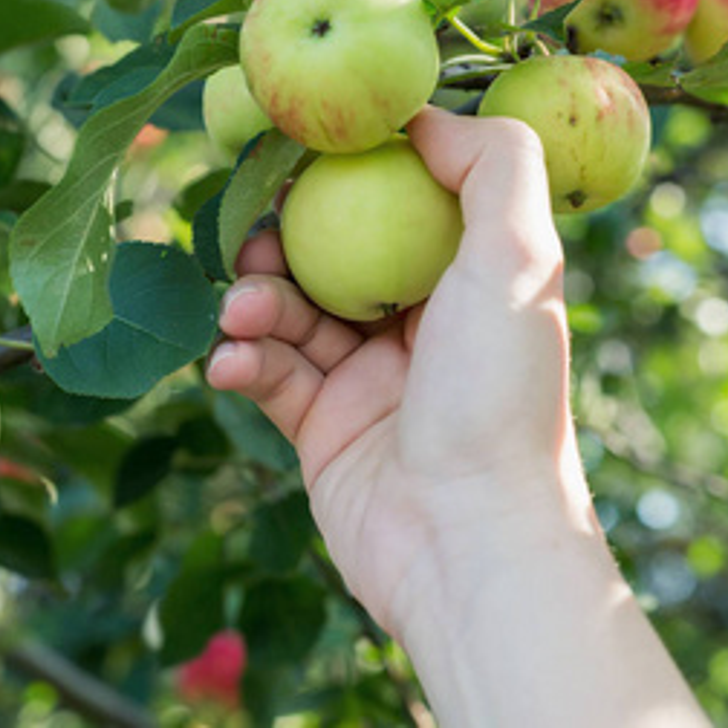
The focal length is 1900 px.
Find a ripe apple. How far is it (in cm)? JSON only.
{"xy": [339, 50], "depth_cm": 48.6}
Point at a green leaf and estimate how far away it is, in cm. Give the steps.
Location: (88, 203)
Endpoints: (33, 327), (200, 24)
Apparent size = √((200 - 33)² + (327 - 24)²) = 346 px
Physical size ≈ 9.4 cm
Distance = focal length · physical size / apparent size = 1900 · 9.4 / 346 = 51.6 cm
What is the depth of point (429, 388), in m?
0.53
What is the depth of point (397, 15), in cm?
49.2
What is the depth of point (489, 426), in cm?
52.3
